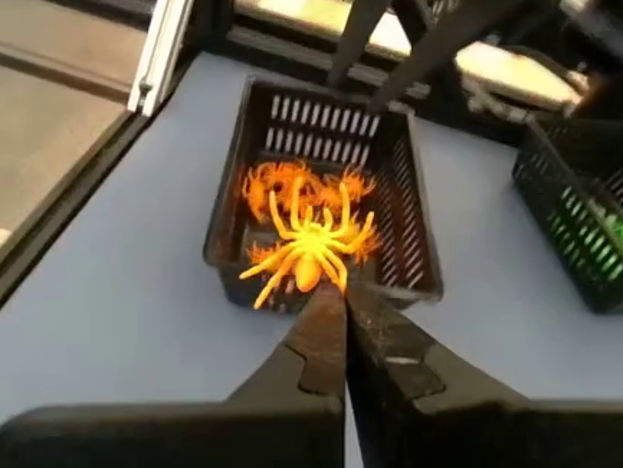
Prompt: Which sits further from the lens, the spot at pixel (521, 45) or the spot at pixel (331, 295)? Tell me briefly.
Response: The spot at pixel (521, 45) is deeper.

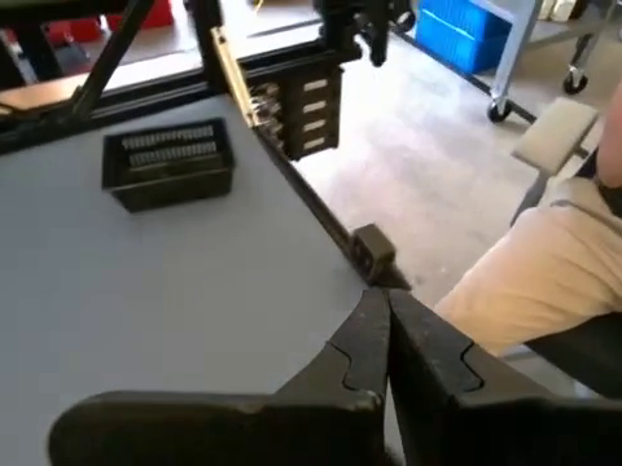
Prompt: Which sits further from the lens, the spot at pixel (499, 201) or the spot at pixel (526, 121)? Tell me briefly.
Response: The spot at pixel (526, 121) is deeper.

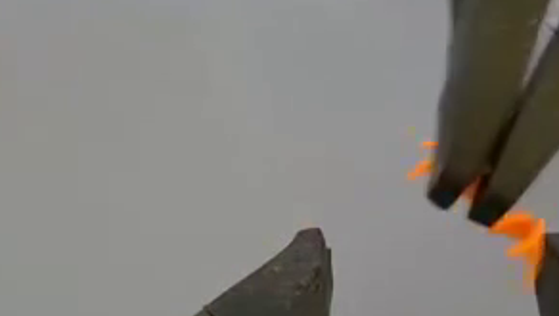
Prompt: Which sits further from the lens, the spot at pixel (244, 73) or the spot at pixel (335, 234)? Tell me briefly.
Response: The spot at pixel (244, 73) is deeper.

